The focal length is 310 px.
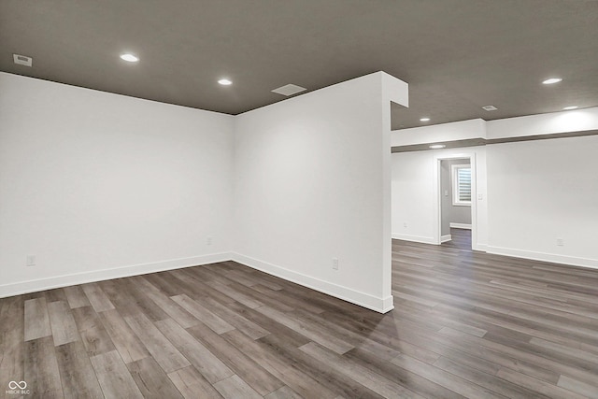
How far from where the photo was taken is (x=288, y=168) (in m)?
4.48

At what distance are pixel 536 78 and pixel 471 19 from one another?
1.88 meters

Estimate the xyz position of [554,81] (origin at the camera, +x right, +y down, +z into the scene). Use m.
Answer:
(3.01, -1.39, 3.64)

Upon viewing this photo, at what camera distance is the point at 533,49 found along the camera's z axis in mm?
2777

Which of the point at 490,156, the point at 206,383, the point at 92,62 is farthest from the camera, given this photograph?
the point at 490,156

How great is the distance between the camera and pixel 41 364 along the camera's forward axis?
2.24 m

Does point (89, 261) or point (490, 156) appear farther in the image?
point (490, 156)

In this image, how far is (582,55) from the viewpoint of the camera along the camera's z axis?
2.91m

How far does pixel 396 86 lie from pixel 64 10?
308 centimetres

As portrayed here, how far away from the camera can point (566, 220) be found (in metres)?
5.46

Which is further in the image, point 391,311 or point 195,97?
point 195,97

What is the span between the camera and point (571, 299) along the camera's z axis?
373cm

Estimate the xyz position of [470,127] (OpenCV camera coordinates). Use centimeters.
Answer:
(314, -132, 565)

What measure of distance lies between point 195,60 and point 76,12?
1041mm

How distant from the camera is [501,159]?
20.3ft

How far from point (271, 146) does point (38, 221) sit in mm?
3149

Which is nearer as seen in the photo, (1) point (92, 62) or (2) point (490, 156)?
(1) point (92, 62)

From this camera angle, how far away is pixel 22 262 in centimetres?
373

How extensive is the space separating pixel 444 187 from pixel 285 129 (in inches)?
206

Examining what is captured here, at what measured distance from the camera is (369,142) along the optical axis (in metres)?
3.39

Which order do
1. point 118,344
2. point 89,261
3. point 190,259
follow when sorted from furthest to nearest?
point 190,259 > point 89,261 > point 118,344

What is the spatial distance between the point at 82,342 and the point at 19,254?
1991 millimetres

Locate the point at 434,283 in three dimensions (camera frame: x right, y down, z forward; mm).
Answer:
(1880, 1171, 4301)
